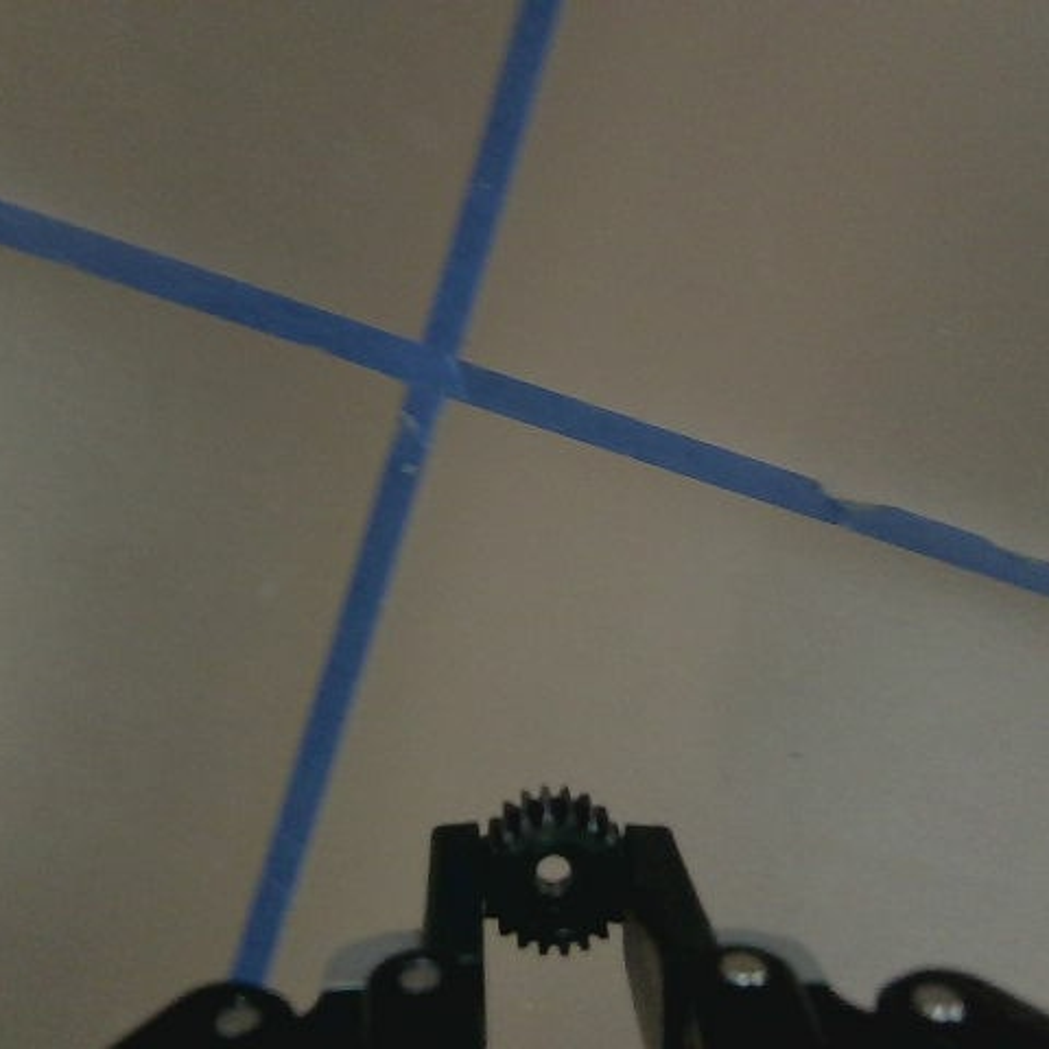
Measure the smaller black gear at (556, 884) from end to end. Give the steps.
True size ≈ 2.1 cm
Edges: (556, 794), (556, 947)
Apparent size = 947 - 794 = 153 px
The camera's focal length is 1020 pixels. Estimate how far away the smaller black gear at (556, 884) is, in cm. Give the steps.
Distance from the camera = focal length * true size / apparent size = 1020 * 2.1 / 153 = 14.0 cm
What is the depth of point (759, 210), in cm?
26.3
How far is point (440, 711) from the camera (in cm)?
27.0
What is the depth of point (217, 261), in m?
0.250
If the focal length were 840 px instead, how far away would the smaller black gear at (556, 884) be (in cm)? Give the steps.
Distance from the camera = focal length * true size / apparent size = 840 * 2.1 / 153 = 11.5 cm
